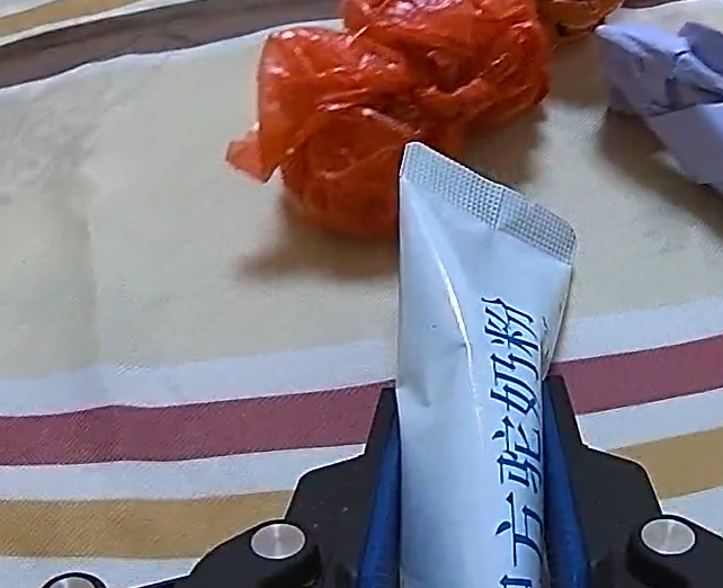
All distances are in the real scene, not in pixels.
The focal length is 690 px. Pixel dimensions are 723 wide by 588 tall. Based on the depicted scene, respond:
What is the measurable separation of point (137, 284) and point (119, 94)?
0.075 meters

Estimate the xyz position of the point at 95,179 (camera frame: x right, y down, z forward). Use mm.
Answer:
(-74, -30, 178)

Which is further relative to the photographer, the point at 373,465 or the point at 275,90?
the point at 275,90

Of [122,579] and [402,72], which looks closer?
[122,579]

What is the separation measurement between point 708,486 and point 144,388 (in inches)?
4.49

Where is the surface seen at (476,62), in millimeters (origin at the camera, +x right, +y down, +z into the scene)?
(25, -51, 144)

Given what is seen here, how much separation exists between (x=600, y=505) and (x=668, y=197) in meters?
0.096

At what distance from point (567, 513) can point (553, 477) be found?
12mm

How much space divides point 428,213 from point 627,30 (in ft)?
0.244

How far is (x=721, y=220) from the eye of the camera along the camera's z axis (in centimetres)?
14.7

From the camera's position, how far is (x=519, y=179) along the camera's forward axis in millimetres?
161

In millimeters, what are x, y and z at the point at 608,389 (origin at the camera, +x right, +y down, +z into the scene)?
(48, 19, 128)

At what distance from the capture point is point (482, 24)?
5.58 inches

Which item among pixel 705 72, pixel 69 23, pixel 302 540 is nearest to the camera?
pixel 302 540

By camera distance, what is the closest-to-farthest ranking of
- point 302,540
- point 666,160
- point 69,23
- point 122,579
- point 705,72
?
1. point 302,540
2. point 122,579
3. point 705,72
4. point 666,160
5. point 69,23

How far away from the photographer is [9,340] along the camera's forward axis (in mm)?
152

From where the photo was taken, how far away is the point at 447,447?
0.100 m

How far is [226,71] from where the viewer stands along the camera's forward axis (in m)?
0.197

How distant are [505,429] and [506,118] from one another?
0.279 ft

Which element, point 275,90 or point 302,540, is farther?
point 275,90

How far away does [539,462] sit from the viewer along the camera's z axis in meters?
0.101

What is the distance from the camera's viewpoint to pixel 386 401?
0.115m

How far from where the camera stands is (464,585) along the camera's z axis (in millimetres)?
87
